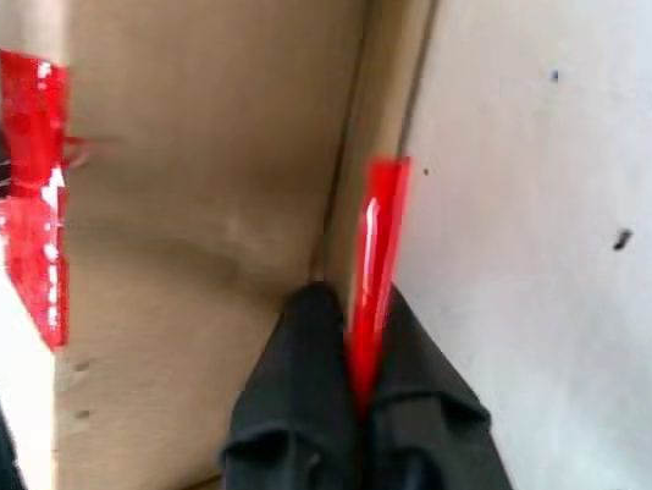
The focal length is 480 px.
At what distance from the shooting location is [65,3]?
0.198 feet

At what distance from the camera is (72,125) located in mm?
65

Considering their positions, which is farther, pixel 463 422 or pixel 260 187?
pixel 260 187

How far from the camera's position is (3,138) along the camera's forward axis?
0.093 m

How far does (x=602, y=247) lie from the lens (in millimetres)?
79

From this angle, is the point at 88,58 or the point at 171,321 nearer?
the point at 88,58

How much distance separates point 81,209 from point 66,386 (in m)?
0.033

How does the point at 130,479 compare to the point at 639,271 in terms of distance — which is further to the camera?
the point at 130,479

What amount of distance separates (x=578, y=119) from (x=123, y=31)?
71 mm

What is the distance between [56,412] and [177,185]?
0.047 metres

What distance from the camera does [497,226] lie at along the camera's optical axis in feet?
0.296

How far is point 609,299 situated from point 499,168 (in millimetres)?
29

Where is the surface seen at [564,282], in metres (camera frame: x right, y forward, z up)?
(0.041, 0.083, -0.006)

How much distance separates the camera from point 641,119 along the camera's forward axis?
73 millimetres

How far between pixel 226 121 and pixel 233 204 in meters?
0.015

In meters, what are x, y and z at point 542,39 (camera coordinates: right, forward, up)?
(0.036, 0.081, 0.035)

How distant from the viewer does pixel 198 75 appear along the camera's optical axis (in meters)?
0.072

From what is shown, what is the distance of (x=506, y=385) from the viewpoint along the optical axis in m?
0.093

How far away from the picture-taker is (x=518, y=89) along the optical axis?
85 mm

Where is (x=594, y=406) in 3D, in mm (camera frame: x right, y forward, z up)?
(46, 82, -27)
